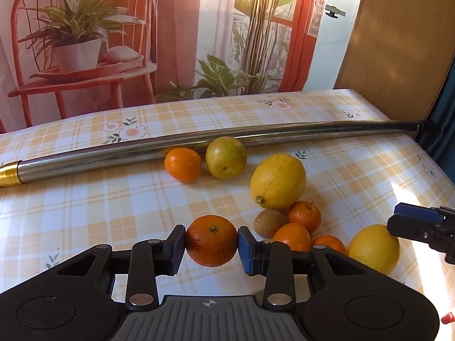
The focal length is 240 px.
To guard the orange at pixel <182, 162> against a sideways collision with the lemon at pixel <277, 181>, on which side of the orange at pixel <182, 162> should a bumper go, left or right?
Answer: Right
To drag the orange at pixel <182, 162> away from the lemon, should I pull it rightward in the picture?
Answer: No
